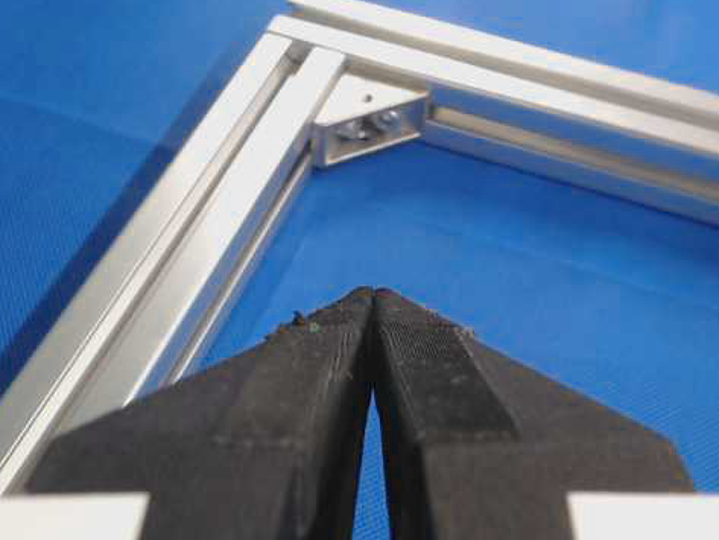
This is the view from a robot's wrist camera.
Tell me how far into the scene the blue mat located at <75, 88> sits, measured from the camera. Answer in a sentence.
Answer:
As far as I can tell, the blue mat located at <75, 88> is 34.6 centimetres from the camera.
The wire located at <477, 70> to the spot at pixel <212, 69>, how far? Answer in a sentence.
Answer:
This photo doesn't show any wire.
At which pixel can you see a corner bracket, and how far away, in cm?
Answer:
<370, 120>, 32.1 centimetres
